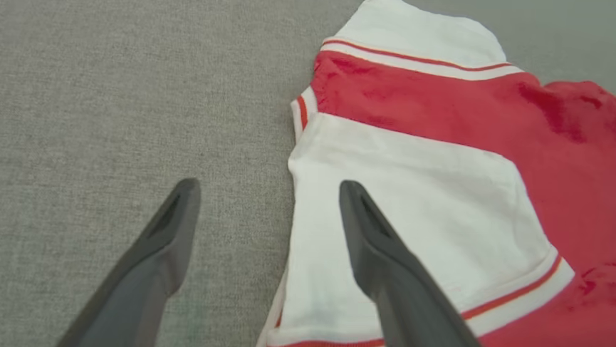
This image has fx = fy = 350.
Question: Report the depth value at point [211, 18].
A. 50 cm
B. 24 cm
C. 12 cm
Answer: B. 24 cm

Question: How far is point [500, 211] from me, looking through this camera?
A. 19 cm
B. 11 cm
Answer: A. 19 cm

Question: Is point [5, 227] out past 30 cm from the camera?
A. Yes
B. No
Answer: B. No

Question: Give me the range from the camera to point [355, 95].
A. 22 cm
B. 88 cm
C. 11 cm
D. 44 cm
Answer: A. 22 cm

Question: For the white sleeve seen at [405, 212] and point [124, 28], whose distance to the camera is larger?
A. point [124, 28]
B. the white sleeve seen at [405, 212]
Answer: A. point [124, 28]

Question: Camera distance of point [494, 233]?
A. 19 cm
B. 28 cm
Answer: A. 19 cm

Question: What's the camera depth reading for point [601, 318]?
A. 12 cm
B. 18 cm
Answer: B. 18 cm

Question: Estimate how far point [211, 18] lies from the white sleeve seen at [405, 212] in the physical scene.
A. 13 cm
B. 19 cm
C. 27 cm
D. 39 cm
Answer: B. 19 cm

